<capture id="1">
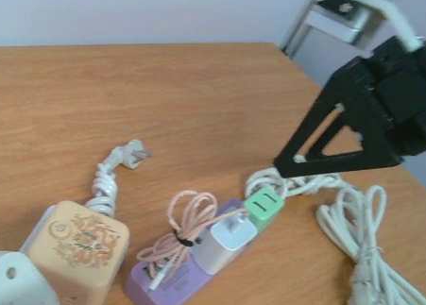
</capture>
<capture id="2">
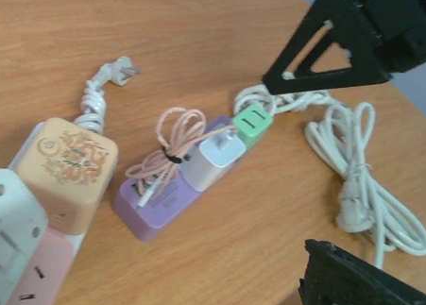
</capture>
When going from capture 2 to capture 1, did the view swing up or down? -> Up.
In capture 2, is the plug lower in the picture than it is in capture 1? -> No.
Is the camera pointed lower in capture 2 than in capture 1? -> Yes.
